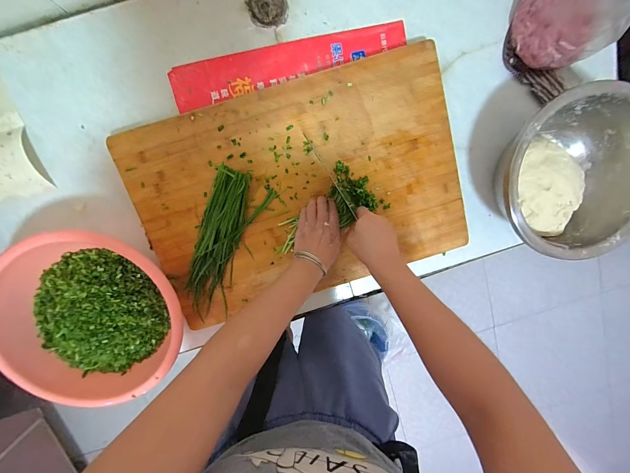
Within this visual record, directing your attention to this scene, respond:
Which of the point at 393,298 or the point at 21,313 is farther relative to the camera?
the point at 21,313

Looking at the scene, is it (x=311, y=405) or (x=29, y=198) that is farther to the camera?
(x=29, y=198)

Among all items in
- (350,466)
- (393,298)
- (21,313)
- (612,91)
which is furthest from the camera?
(21,313)

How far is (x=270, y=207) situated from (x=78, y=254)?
0.342 metres

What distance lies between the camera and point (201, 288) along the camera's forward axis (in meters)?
0.493

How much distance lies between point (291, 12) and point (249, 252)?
412mm

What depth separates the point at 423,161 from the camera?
0.492m

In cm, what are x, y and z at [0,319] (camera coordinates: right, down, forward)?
(-50.1, 13.2, 42.9)

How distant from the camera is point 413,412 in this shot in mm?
1455

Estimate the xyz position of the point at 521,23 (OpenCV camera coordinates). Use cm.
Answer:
(35.4, -36.5, 46.3)

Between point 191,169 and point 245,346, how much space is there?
31.1cm

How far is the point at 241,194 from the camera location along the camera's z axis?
447mm

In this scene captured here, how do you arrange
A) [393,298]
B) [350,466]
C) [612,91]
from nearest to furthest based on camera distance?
1. [350,466]
2. [393,298]
3. [612,91]

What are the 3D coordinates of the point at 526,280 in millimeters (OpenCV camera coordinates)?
(1112, 232, 1415)

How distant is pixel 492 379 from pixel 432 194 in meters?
0.319

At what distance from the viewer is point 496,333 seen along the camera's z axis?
58.36 inches

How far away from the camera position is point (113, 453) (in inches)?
8.14

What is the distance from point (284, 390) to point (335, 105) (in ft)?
1.551

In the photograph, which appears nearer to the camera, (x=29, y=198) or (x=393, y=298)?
(x=393, y=298)

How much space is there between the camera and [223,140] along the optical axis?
45.3 centimetres

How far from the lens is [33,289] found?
0.464m

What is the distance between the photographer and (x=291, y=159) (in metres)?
0.471

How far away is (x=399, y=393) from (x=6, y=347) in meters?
1.602
